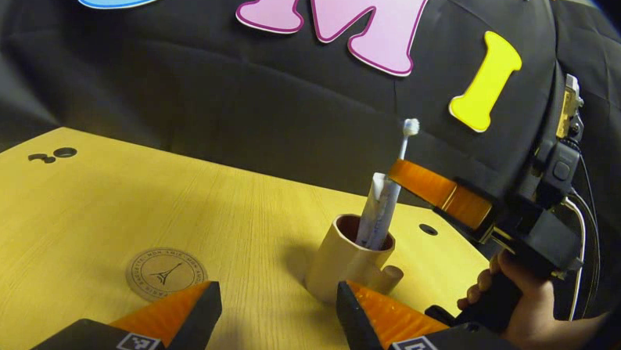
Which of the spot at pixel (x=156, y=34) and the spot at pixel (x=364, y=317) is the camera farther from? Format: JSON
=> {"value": "spot at pixel (x=156, y=34)"}
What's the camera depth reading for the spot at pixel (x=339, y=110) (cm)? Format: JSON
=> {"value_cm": 50.5}
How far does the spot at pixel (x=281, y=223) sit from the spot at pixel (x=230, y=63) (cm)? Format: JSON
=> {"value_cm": 34.4}
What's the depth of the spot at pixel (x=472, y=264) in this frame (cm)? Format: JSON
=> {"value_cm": 48.3}
